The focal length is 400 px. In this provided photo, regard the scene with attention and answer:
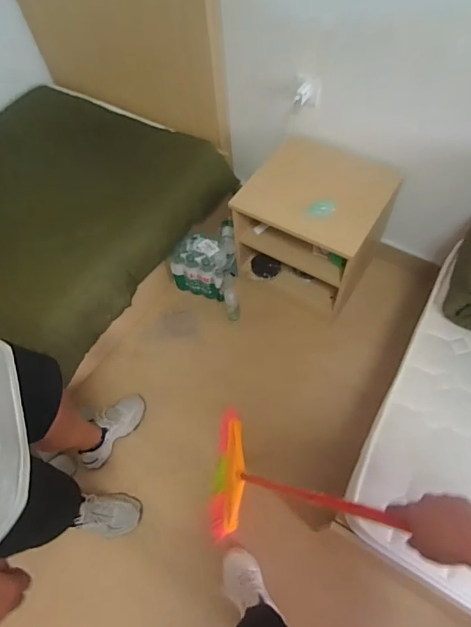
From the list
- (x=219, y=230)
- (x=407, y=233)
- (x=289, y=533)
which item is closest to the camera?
(x=289, y=533)

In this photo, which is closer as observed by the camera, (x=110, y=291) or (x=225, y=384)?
(x=110, y=291)

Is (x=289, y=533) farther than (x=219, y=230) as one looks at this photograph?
No

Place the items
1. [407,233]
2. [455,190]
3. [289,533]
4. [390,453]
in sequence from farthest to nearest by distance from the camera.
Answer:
[407,233] → [455,190] → [289,533] → [390,453]

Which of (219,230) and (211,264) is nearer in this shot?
(211,264)

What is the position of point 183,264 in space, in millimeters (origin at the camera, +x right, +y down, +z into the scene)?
(-228, -212, 1750)

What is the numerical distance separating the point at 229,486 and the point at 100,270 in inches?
34.01

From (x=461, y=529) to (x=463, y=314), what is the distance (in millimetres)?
939

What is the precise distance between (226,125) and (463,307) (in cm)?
131.9

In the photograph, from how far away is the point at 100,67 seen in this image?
2187mm

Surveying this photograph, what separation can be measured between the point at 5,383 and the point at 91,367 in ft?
2.916

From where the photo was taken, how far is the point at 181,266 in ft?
5.756

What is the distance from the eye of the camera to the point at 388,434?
1.097 m

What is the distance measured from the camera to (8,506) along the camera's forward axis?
63.7 centimetres

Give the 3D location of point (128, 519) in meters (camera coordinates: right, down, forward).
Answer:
(-0.360, 0.696, 1.354)

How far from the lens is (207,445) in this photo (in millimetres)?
1714

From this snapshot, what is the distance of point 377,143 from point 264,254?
64.3cm

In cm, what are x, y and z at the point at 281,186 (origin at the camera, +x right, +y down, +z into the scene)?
(18.1, -49.6, 156.8)

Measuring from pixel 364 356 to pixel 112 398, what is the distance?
42.73 inches

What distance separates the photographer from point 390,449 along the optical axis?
3.557 feet

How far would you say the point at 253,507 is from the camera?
1.260m

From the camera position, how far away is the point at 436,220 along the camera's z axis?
1.595m

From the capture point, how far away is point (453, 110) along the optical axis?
4.535ft
